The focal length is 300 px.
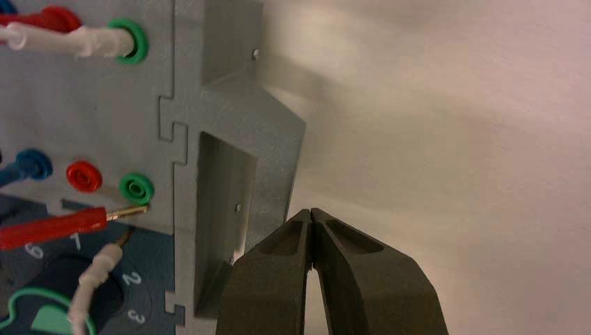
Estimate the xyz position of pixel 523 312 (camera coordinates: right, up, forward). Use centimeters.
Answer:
(17.8, -11.4, 22.7)

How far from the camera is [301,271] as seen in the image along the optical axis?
0.259 ft

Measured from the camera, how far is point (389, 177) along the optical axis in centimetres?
20.0

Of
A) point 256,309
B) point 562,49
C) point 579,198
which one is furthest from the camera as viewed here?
point 579,198

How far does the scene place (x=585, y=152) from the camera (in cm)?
17.5

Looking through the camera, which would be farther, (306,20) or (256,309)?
(306,20)

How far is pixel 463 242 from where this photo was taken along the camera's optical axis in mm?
211

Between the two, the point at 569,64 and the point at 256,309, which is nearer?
the point at 256,309

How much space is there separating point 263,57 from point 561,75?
0.546 ft

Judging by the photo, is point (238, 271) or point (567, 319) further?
point (567, 319)

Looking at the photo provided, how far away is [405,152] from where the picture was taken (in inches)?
7.52

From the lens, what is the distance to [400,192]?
0.203 metres

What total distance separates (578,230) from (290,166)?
8.30 inches

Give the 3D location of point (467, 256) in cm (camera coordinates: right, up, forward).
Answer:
(12.6, -6.6, 21.5)

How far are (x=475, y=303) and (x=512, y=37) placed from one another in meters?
0.193

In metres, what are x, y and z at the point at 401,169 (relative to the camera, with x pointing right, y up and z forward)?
(0.071, -0.003, 0.196)

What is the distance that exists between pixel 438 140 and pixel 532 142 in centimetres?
5.4

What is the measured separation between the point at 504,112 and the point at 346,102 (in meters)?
0.093

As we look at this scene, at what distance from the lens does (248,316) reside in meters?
0.069

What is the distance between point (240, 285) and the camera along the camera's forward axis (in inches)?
2.85

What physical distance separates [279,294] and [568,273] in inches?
9.68

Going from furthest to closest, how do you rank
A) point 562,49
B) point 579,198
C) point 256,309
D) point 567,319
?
point 567,319, point 579,198, point 562,49, point 256,309

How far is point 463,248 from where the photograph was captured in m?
0.212
